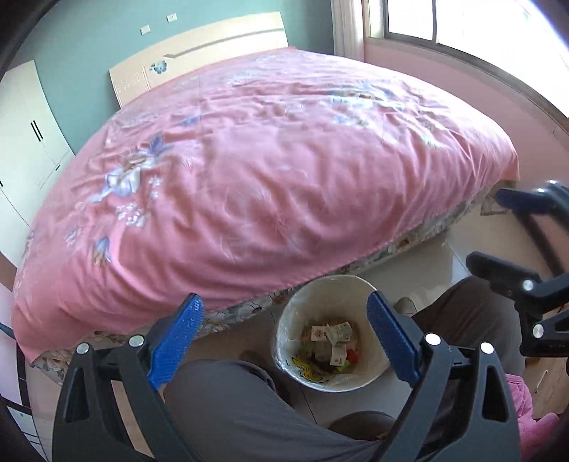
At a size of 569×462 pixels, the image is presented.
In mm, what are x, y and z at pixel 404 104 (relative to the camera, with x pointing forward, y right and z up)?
(437, 312, 350)

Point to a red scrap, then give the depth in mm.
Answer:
(352, 356), 561 mm

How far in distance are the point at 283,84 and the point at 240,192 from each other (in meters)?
0.531

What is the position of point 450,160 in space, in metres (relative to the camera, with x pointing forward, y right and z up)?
(0.316, 0.316, 0.146)

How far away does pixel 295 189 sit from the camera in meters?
0.286

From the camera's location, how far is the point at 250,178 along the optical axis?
290 mm

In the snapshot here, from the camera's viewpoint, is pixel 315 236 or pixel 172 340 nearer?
pixel 172 340

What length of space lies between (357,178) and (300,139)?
0.115 meters

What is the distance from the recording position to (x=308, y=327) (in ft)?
2.076

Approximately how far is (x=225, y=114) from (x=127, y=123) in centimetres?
79.5

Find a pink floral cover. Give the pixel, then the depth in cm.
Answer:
(270, 170), 29.5 cm

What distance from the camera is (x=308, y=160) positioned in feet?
0.994

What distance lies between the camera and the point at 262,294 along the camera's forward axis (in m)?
0.342

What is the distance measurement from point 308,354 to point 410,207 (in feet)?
1.639

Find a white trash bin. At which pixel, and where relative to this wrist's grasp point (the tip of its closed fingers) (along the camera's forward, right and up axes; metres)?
[294, 313], offset (0.347, 0.018, -0.141)

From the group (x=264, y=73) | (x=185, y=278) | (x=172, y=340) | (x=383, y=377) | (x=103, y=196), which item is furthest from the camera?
(x=264, y=73)

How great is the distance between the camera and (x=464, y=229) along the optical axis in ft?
2.652

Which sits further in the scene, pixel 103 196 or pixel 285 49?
pixel 285 49

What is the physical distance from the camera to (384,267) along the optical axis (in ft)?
2.514

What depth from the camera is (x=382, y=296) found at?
4.04 inches
